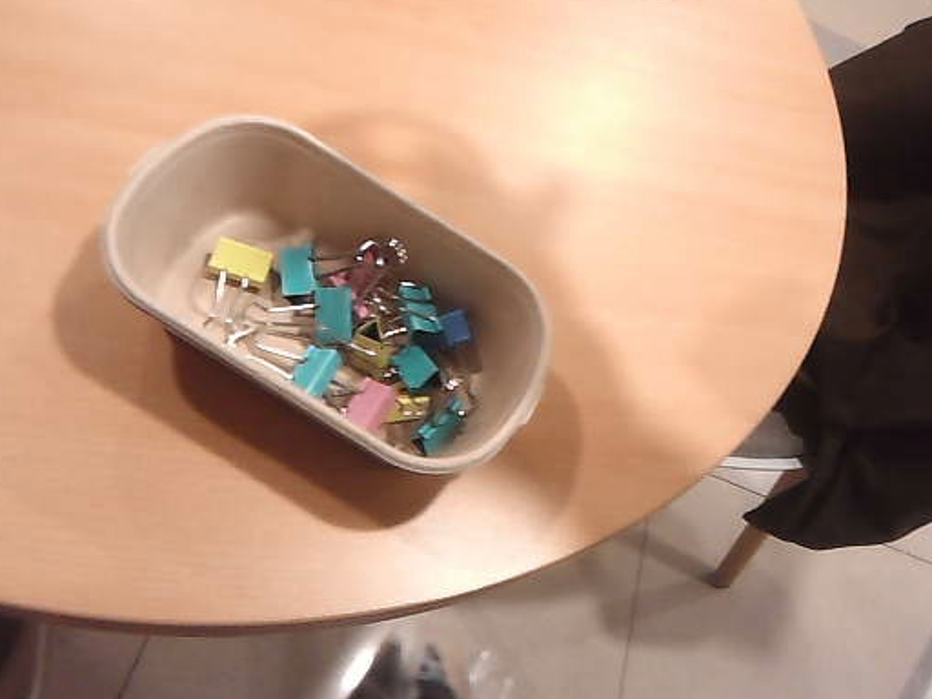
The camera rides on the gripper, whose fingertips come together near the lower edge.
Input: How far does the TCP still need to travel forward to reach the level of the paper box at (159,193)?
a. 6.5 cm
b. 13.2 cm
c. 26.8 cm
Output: c.
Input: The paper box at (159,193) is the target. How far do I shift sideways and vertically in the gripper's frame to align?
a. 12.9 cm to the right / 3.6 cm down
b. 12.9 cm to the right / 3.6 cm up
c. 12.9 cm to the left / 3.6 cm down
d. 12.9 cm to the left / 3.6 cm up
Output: c.
